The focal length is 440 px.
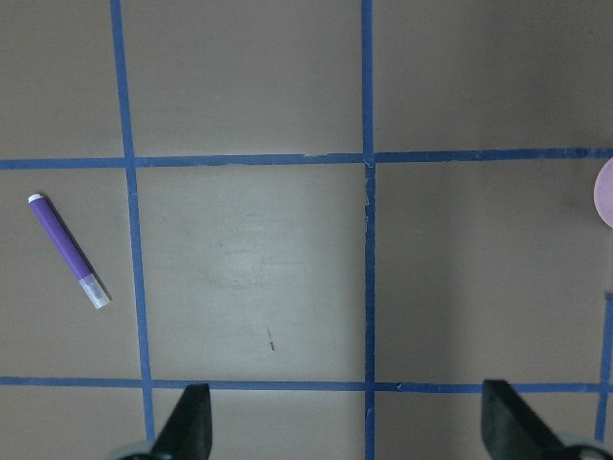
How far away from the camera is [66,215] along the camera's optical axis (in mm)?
461

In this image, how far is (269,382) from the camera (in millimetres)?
477

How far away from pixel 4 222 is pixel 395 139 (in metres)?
0.414

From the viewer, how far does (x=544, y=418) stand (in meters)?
0.466

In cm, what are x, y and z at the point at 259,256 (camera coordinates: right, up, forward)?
(-5.1, -2.5, 45.7)

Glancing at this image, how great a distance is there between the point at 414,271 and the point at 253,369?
19.9cm

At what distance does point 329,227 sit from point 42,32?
0.342m

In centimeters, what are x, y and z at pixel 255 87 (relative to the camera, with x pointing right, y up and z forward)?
(-5.2, 14.0, 43.1)

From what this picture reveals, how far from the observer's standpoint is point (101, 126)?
0.445 metres

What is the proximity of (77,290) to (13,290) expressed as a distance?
0.071m

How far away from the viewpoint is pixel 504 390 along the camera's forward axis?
0.440ft

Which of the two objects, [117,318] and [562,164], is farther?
[117,318]

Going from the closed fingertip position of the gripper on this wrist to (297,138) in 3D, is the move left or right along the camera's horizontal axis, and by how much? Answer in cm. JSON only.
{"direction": "left", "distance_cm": 2.4}

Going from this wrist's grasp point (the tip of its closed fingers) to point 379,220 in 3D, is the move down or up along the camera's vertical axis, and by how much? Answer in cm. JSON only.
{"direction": "up", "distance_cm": 6.8}

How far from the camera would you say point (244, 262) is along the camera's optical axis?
18.05 inches

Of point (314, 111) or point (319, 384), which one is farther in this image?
point (319, 384)

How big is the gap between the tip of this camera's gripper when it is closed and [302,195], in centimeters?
30.0

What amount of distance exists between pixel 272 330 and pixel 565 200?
31.9cm

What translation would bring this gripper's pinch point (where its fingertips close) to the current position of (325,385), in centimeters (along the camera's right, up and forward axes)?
(0.5, -10.7, 31.4)

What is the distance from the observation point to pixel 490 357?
45.9 cm

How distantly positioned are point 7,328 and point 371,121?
448 millimetres

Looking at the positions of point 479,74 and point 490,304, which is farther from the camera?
point 490,304

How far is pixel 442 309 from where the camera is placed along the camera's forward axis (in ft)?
1.489

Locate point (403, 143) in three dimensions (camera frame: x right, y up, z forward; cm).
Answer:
(9.2, 8.6, 43.1)

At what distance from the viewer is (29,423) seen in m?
0.501
